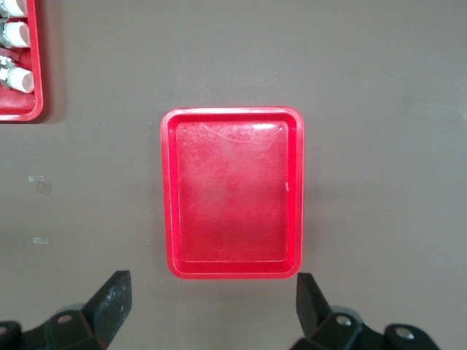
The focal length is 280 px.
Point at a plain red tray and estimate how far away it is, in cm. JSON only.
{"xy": [232, 160], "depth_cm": 55.9}
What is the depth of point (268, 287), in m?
0.592
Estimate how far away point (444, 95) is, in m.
0.537
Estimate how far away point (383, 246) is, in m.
0.576
